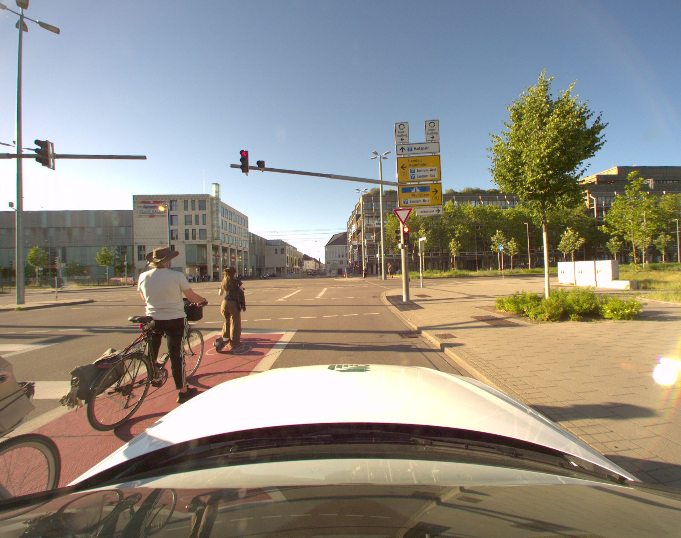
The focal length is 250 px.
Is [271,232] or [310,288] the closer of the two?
[310,288]

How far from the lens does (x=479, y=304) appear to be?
29.3 feet

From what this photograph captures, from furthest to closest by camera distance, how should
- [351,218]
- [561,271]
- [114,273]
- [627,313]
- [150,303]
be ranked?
[351,218] > [114,273] > [561,271] > [627,313] > [150,303]

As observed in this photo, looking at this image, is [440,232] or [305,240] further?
[440,232]

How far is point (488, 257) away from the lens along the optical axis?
2491 inches

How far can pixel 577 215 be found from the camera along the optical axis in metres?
60.3

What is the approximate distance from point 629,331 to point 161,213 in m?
75.8

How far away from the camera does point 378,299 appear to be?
12.1 m

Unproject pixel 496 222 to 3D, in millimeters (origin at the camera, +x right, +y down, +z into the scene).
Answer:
(36824, -10820, 62138)

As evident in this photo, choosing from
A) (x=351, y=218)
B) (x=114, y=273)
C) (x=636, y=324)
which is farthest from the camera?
(x=351, y=218)

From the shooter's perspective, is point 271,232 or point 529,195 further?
point 271,232

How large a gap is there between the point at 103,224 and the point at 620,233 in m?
87.3

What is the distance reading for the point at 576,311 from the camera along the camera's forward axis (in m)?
6.28

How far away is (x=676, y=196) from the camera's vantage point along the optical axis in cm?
5928

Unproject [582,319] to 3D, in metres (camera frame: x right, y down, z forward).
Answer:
(5.50, 1.20, 5.92)

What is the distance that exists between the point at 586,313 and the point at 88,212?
282ft

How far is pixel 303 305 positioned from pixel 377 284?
42.7 feet

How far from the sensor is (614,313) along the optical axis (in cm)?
592

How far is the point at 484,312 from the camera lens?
759 cm

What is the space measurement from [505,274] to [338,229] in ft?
70.0

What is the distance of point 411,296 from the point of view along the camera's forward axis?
42.6 ft

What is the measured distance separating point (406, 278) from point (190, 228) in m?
55.5

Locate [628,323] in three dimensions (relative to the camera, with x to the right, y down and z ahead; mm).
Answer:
(6062, 1186, 5449)
